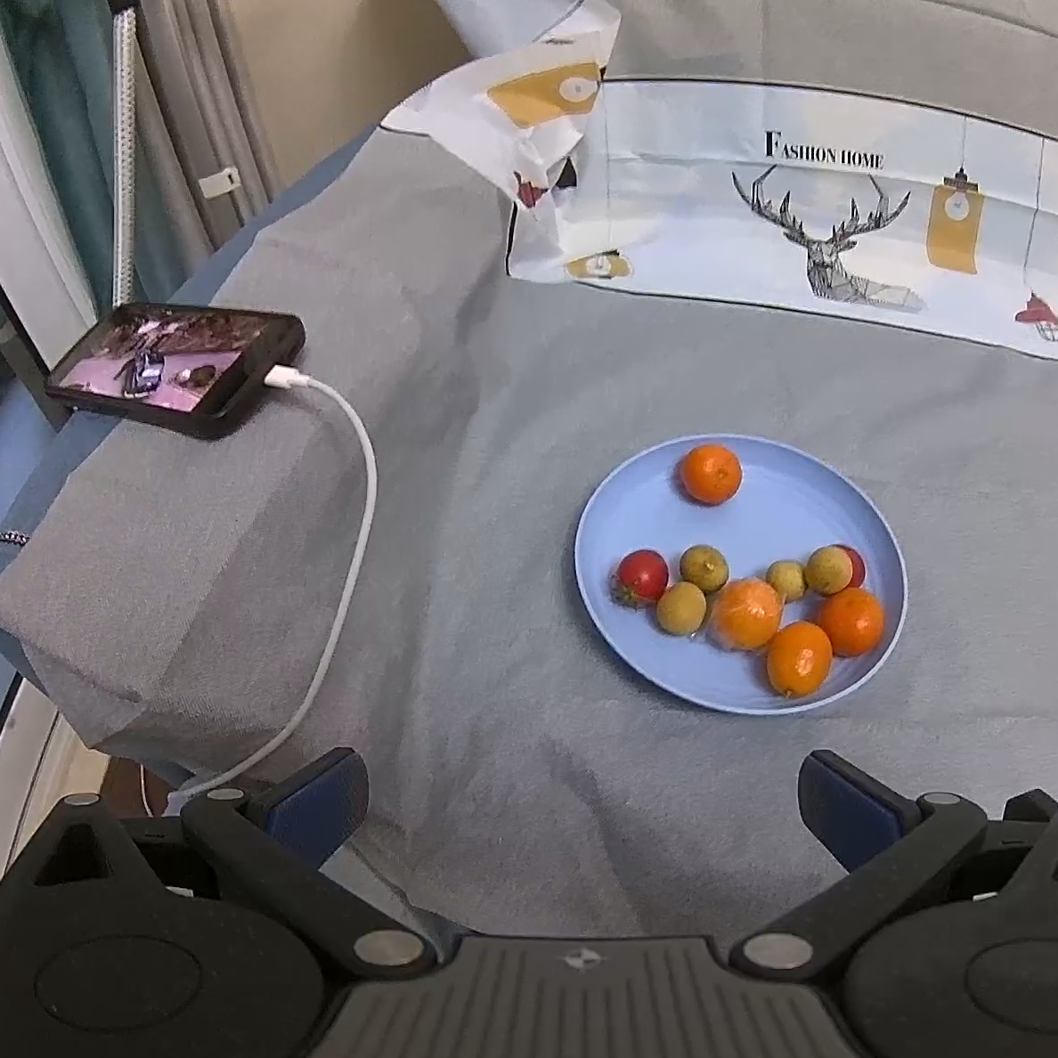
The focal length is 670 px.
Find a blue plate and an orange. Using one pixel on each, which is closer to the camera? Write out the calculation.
Blue plate: pixel (792, 504), depth ≈ 40.8 cm
Orange: pixel (796, 661), depth ≈ 32.8 cm
Comparison: 32.8 < 40.8
Closer: orange
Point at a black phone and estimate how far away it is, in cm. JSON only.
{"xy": [183, 368], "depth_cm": 26.0}
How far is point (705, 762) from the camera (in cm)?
32.7
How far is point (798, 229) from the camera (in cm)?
60.3
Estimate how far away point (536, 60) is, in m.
0.457
